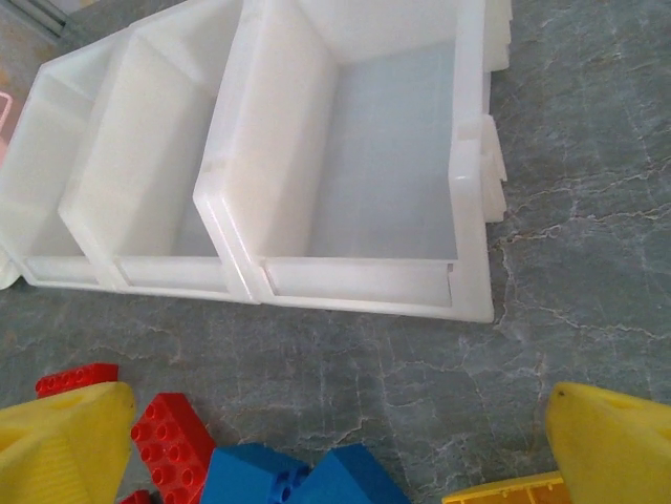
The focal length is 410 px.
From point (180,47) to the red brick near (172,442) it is 256 mm.
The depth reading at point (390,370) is 206 mm.
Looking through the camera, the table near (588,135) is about 196 mm away.
